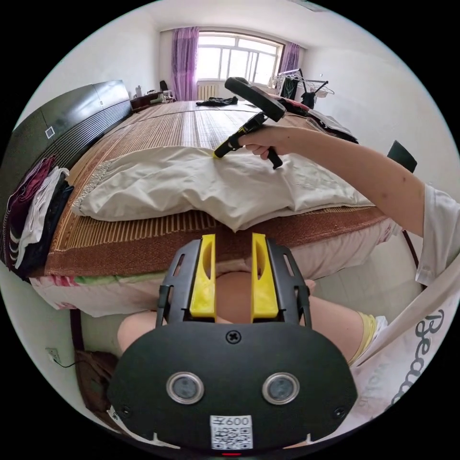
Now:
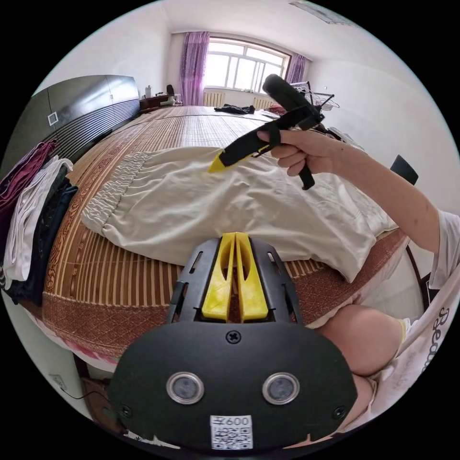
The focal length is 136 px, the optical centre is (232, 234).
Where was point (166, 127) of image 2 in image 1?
[142, 129]
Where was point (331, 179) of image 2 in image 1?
hidden
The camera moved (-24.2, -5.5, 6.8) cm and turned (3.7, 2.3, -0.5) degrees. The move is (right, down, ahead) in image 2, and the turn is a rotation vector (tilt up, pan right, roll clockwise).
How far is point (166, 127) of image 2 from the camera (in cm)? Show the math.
Match in image 1: (142, 129)
Lens distortion: too large to triangulate
Depth by eye ≈ 57.5 cm
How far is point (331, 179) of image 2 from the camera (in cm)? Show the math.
Match in image 1: hidden, so can't triangulate
Depth by eye ≈ 41.1 cm
